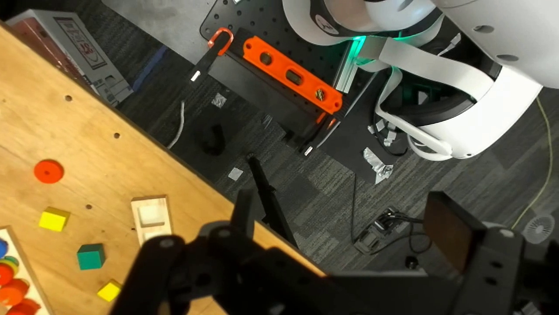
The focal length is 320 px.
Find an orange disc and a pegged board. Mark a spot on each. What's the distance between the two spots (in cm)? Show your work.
Orange disc: pixel (49, 169), depth ≈ 48.0 cm
Pegged board: pixel (26, 274), depth ≈ 52.3 cm
Gap in the image plane ≈ 18.5 cm
Depth gap = 52.3 − 48.0 = 4.3 cm
Distance = √(gap in the image plane² + depth gap²) = √(18.5² + 4.3²) = 19.0 cm
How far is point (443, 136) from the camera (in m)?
0.496
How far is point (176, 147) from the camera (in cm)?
142.7
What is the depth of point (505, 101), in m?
0.446
